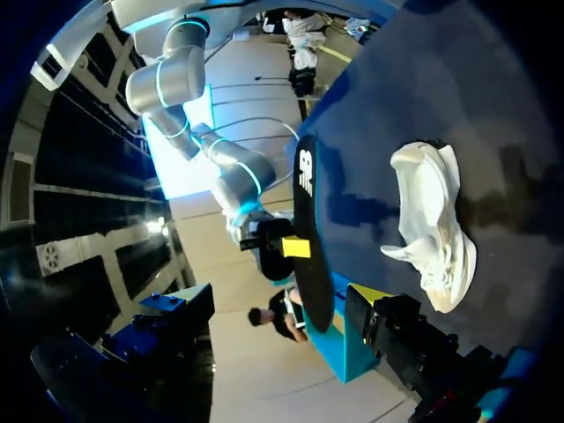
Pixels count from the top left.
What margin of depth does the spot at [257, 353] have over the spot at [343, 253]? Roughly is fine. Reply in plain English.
The spot at [257, 353] is 130 centimeters farther back.
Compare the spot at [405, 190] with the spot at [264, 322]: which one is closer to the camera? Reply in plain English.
The spot at [405, 190], it seems.
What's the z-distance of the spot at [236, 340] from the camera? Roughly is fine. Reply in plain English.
210 centimeters, roughly.
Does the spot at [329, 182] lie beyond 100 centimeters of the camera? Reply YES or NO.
NO
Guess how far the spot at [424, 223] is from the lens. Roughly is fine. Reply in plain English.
It's 21 centimeters away.
